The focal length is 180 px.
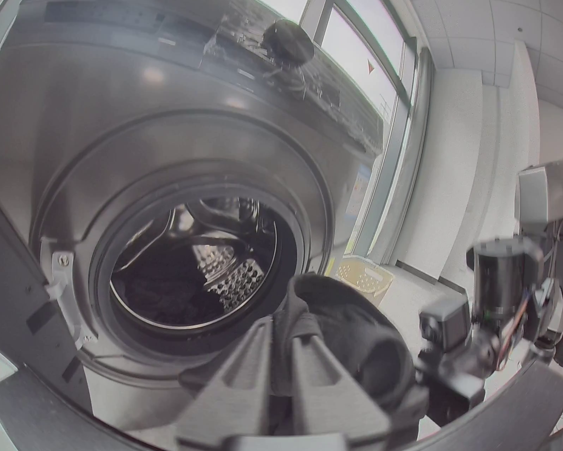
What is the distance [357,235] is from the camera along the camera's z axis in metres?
1.954

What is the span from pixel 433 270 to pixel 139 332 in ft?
8.641

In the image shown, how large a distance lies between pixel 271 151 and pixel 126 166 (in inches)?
5.87

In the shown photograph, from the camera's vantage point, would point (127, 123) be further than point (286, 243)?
No

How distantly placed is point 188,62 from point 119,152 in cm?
9.5

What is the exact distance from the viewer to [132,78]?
0.091m

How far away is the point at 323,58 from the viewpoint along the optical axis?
0.193 m

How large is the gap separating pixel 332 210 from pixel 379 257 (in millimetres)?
2008

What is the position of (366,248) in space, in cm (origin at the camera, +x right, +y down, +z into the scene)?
(96.9, 26.8, 198.2)

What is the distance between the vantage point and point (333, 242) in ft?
1.181

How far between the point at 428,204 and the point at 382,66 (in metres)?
1.573

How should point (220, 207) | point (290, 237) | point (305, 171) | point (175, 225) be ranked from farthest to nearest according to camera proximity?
1. point (220, 207)
2. point (175, 225)
3. point (290, 237)
4. point (305, 171)

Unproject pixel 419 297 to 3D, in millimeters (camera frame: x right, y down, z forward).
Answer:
(1298, 681, 1426)

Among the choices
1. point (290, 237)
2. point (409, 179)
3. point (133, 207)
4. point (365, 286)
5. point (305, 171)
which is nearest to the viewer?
point (133, 207)

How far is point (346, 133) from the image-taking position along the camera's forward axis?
10.19 inches

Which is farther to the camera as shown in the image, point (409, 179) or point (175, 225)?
point (409, 179)

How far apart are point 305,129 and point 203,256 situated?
1.472ft

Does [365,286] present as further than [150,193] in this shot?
Yes

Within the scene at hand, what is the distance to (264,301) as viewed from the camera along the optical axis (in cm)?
36.7

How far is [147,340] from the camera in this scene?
211 millimetres

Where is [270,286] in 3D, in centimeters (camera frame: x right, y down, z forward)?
(-2.3, 12.5, 37.0)

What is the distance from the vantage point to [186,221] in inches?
17.30

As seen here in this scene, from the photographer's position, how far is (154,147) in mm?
129
